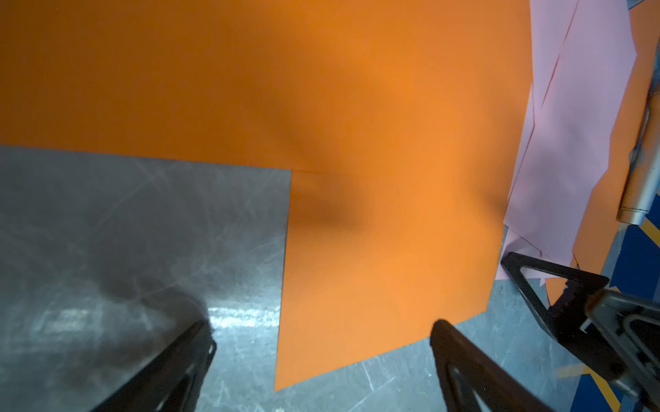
Report fingertip-to-pink paper seen at 567,156 range.
[a] 33.4 cm
[b] 22.6 cm
[c] 49.5 cm
[d] 73.1 cm

[a]

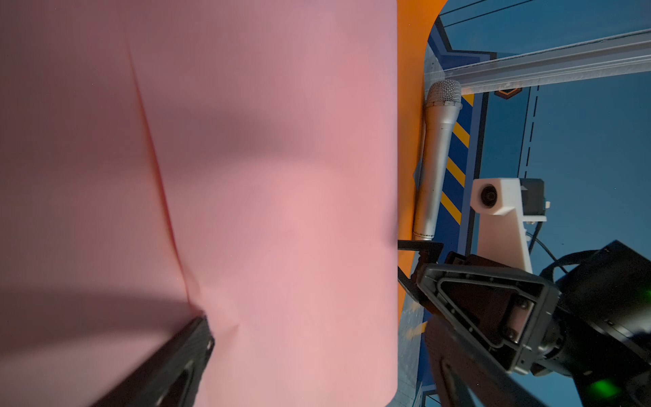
Report fingertip-to-pink sheet seen at 197,124 range.
[a] 5.9 cm
[b] 8.9 cm

[b]

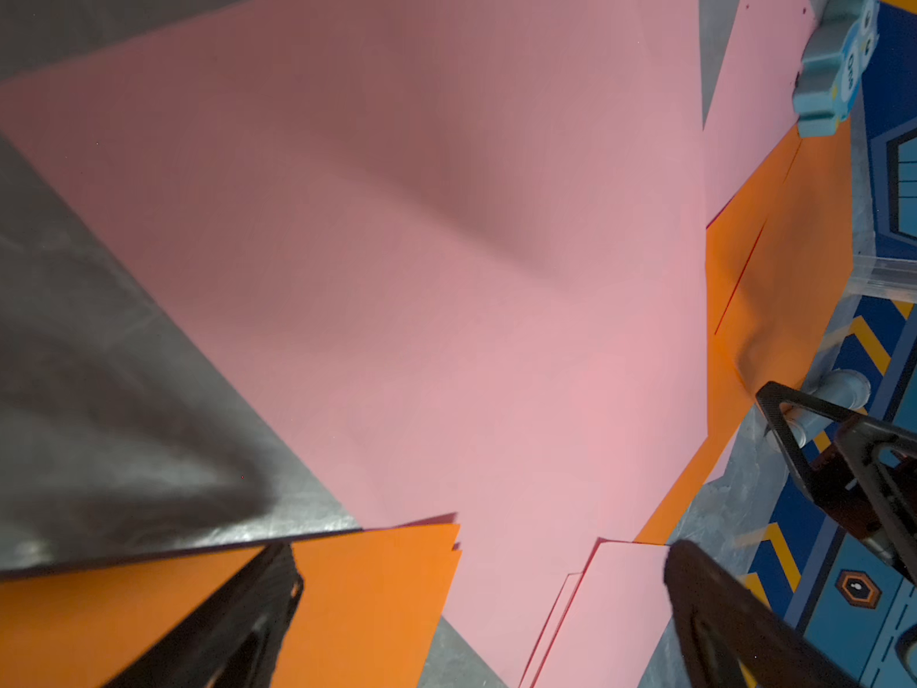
Report fingertip-to-pink paper seen at 397,194 range.
[a] 8.9 cm
[b] 5.0 cm

[a]

